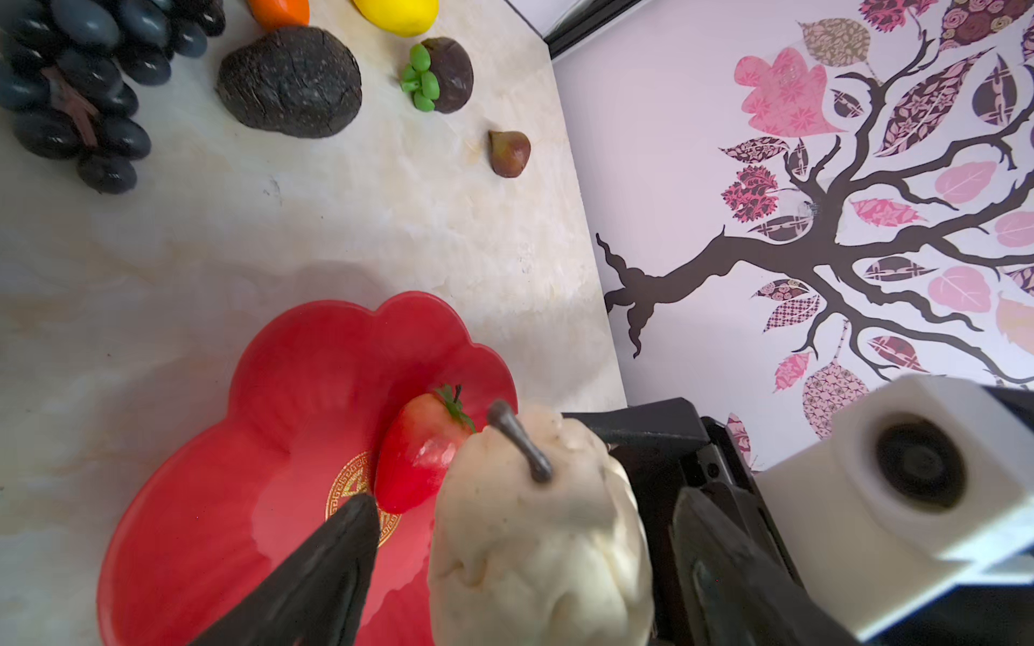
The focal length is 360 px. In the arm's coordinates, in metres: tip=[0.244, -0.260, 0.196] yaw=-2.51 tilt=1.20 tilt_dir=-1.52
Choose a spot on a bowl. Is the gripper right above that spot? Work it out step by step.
Bowl: pixel (224, 476)
Where the gripper would land: (247, 499)
Error right in the picture ≈ -0.019 m
Error up in the picture ≈ 0.010 m
Picture right, in the arm's axes = (cos(yaw), sin(yaw)) = (cos(-2.51), sin(-2.51)) = (-0.807, -0.590)
Picture up, in the arm's axes = (-sin(yaw), cos(yaw)) = (0.590, -0.807)
Move = error right × picture right + error up × picture up = -0.019 × (-0.807, -0.590) + 0.010 × (0.590, -0.807) = (0.021, 0.003) m
Goal = tip + move = (0.244, -0.260) + (0.021, 0.003) = (0.265, -0.257) m
Distance to move = √(0.021² + 0.003²) = 0.021 m
Lined up (within 0.02 m)? 0.021 ≥ 0.02, so no
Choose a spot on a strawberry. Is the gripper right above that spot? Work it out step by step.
Strawberry: pixel (420, 453)
Where the gripper would land: (247, 499)
Error right in the picture ≈ 0.081 m
Error up in the picture ≈ 0.025 m
Picture right, in the arm's axes = (cos(yaw), sin(yaw)) = (cos(-2.51), sin(-2.51)) = (-0.807, -0.590)
Picture up, in the arm's axes = (-sin(yaw), cos(yaw)) = (0.590, -0.807)
Move = error right × picture right + error up × picture up = 0.081 × (-0.807, -0.590) + 0.025 × (0.590, -0.807) = (-0.051, -0.068) m
Goal = tip + move = (0.244, -0.260) + (-0.051, -0.068) = (0.193, -0.328) m
Distance to move = √((-0.051)² + (-0.068)²) = 0.085 m
Lined up (within 0.02 m)? 0.085 ≥ 0.02, so no
